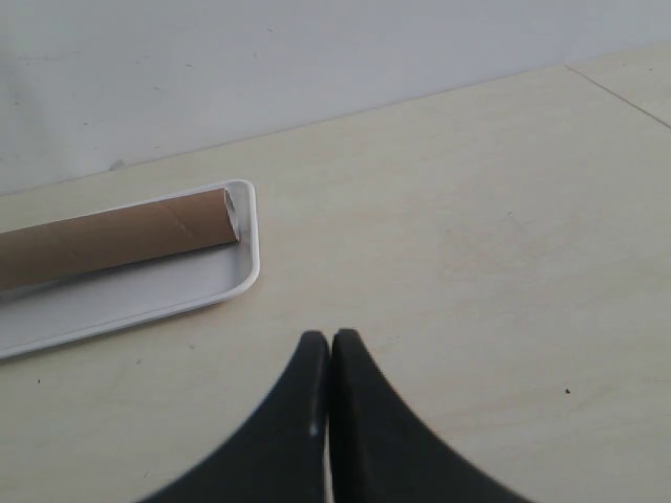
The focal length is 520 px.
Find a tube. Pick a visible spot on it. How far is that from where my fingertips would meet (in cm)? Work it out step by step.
Where the fingertips would meet: at (331, 367), depth: about 12.0 cm
Tube: at (115, 236), depth: about 44.7 cm
Ahead = object depth - fingertip depth = 44.7 - 12.0 = 32.7 cm
Right of the fingertips: about -18.7 cm
Down from the fingertips: about -2.7 cm
Total distance = sqrt(ahead^2 + right^2 + down^2) = sqrt(32.7^2 + (-18.7)^2 + (-2.7)^2) = 37.8 cm
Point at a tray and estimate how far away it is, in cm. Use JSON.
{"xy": [242, 275], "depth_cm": 44.3}
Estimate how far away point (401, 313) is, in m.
0.38
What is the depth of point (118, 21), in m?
0.58
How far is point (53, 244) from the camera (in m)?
0.45
